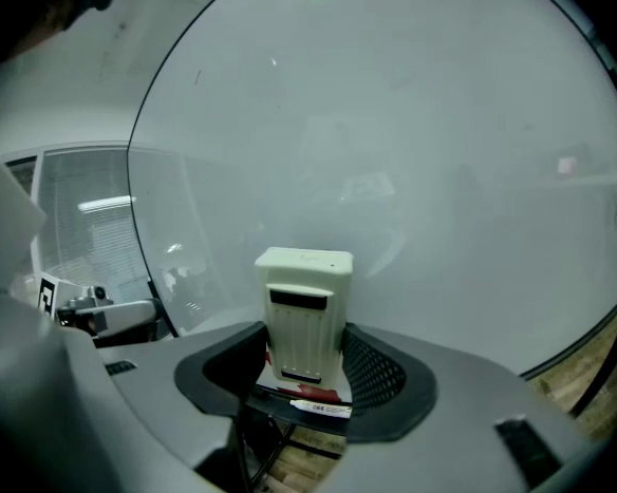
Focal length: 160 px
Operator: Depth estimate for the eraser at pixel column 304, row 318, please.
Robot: 9.5 cm, roughly.
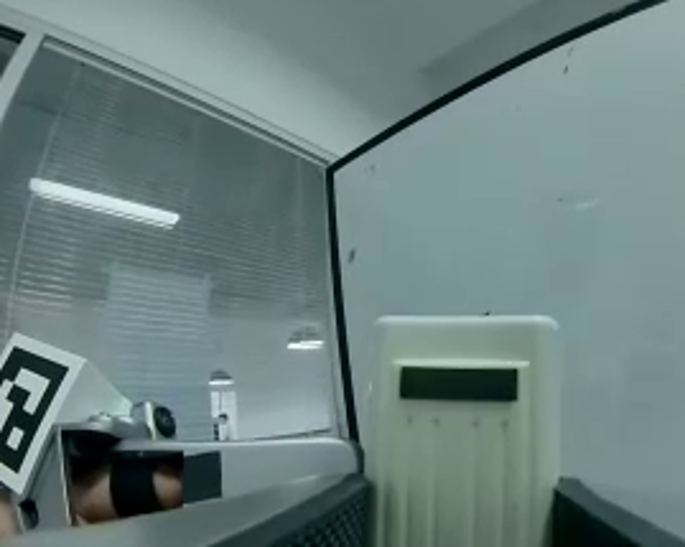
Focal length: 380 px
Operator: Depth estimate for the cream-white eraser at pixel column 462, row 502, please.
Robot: 8.3 cm, roughly.
